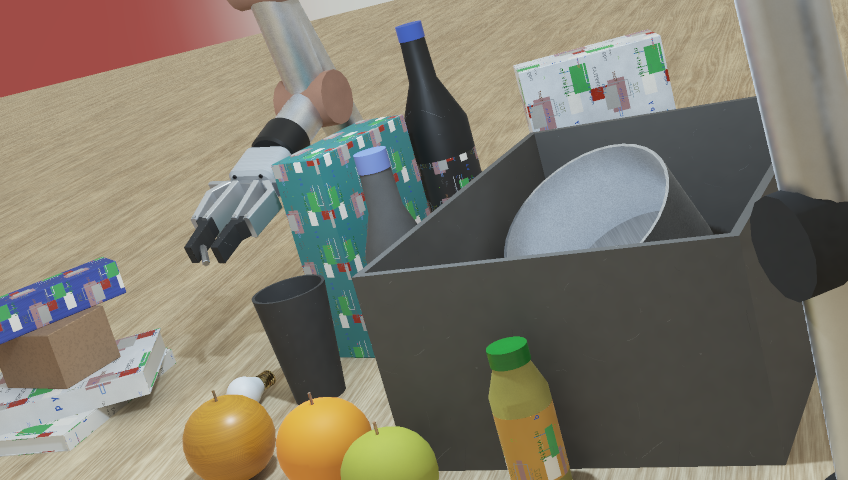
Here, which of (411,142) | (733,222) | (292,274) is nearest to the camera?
(733,222)

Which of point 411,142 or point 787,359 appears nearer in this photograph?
point 787,359

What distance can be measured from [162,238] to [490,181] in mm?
1053

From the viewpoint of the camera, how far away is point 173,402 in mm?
1284

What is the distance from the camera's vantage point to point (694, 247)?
81.0 centimetres

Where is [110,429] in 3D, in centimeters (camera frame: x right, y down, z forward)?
(-32.4, 19.6, 125.7)

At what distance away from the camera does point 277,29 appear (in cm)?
136.8

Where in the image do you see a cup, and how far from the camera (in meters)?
[302,335], 1.144 meters

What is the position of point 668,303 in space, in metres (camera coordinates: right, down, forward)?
(0.167, 0.043, 0.832)

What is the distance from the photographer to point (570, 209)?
3.856 feet

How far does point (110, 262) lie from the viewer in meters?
1.330

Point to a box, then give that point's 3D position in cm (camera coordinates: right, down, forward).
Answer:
[60, 352], at (-38.0, 11.7, 127.1)

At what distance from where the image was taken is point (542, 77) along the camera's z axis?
1386 mm

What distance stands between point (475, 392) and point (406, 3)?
466.0 cm

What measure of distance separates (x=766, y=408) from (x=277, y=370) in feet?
1.989

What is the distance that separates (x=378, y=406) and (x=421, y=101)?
38.2 cm

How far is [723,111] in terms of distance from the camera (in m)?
1.171

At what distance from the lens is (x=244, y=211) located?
1269 mm
